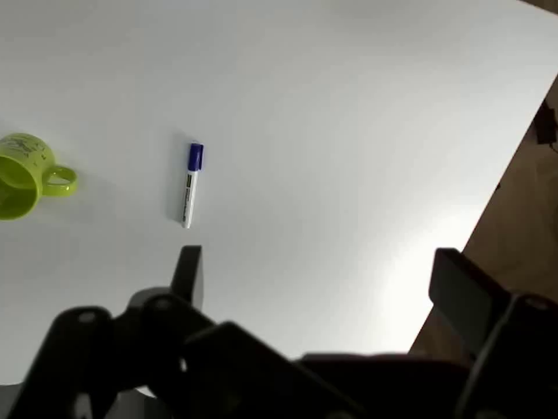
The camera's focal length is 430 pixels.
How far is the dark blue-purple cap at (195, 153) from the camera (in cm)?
61.4
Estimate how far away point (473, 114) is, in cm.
65.3
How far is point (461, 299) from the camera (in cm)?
14.0
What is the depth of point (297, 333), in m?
0.792
